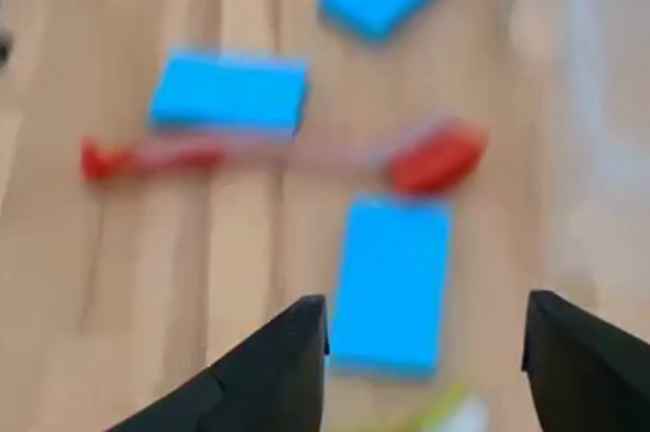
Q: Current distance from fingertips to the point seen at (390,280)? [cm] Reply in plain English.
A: I estimate 24.8 cm.
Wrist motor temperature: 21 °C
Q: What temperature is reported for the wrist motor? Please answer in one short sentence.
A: The wrist motor temperature is 21 °C.
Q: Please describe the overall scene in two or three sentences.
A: The photo is a blurry view of a surface with a wood-like appearance, on which several bright blue, flat-looking rectangular items lie. A long, thin object with red ends and a paler middle lies among them, and part of a yellow-green and white item is visible near the bottom. Two dark gripper fingers extend into the lower part of the view.
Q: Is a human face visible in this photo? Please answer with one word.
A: No
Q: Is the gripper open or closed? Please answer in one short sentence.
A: The gripper is open.
